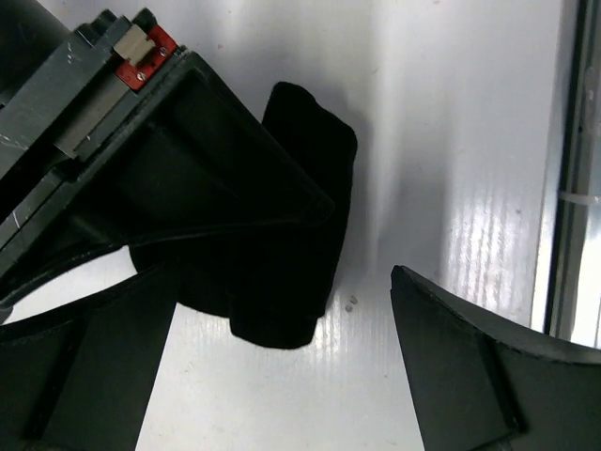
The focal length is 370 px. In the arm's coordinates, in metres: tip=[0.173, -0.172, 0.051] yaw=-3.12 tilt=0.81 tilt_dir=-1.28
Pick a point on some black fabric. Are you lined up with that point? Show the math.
Black fabric: pixel (268, 281)
Spot straight below the gripper: (301, 259)
Offset right in the picture ~ -0.017 m
Offset up in the picture ~ -0.012 m
Picture right, in the arm's axes = (cos(yaw), sin(yaw)) = (cos(-3.12), sin(-3.12)) = (-1.000, -0.022)
Picture up, in the arm's axes = (-sin(yaw), cos(yaw)) = (0.022, -1.000)
Move = offset right * picture right + offset up * picture up = -0.017 * (-1.000, -0.022) + (-0.012) * (0.022, -1.000) = (0.017, 0.012) m
Goal = tip + move = (0.173, -0.172) + (0.017, 0.012) = (0.190, -0.160) m
Length of the move = sqrt(0.017**2 + 0.012**2) = 0.021 m
Lined up (within 0.02 m)? 0.021 >= 0.02, so no
